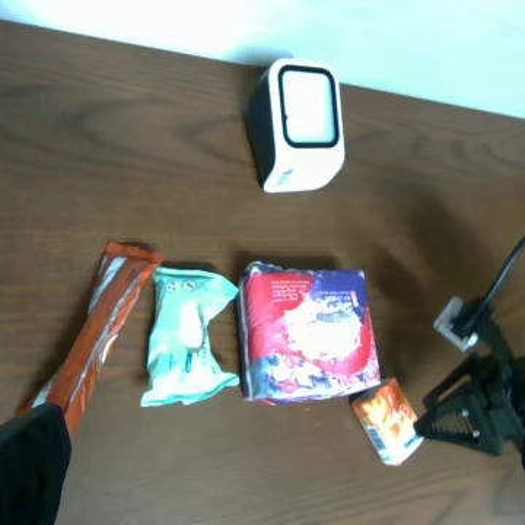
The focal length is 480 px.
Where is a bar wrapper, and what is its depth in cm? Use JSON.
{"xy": [384, 410], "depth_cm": 48.4}
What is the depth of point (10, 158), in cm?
41.2
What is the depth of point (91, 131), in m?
0.454
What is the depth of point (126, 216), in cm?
44.7
